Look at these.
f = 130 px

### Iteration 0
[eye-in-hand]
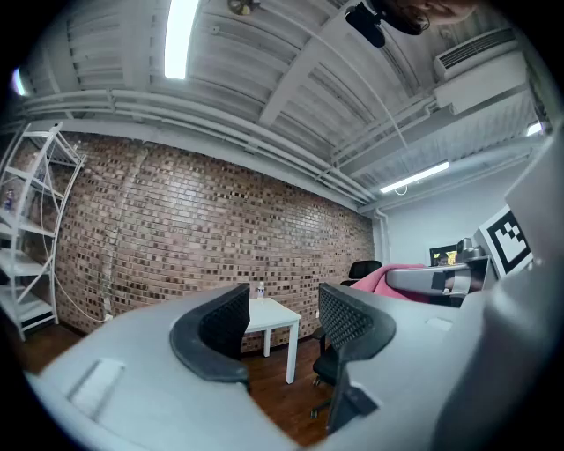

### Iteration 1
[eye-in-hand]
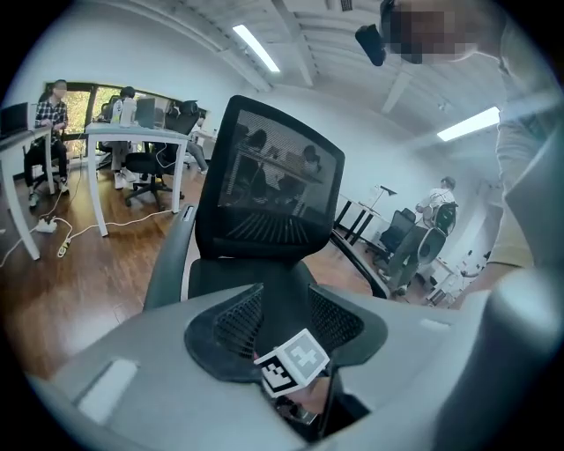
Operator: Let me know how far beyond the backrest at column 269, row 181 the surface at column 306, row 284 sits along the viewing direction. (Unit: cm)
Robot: Approx. 11 cm
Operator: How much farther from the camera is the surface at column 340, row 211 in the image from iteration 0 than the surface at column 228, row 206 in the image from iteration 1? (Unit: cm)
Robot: 216 cm
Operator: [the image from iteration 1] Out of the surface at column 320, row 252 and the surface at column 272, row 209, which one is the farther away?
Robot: The surface at column 320, row 252
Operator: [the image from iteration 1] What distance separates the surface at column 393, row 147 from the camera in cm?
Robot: Approx. 202 cm
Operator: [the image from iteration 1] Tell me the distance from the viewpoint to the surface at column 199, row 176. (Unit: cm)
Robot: Approx. 222 cm
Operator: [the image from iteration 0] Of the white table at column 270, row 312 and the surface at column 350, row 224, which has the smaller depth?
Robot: The white table at column 270, row 312
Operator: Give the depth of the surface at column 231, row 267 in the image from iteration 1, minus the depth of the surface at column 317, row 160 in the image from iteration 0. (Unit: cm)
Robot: -122 cm
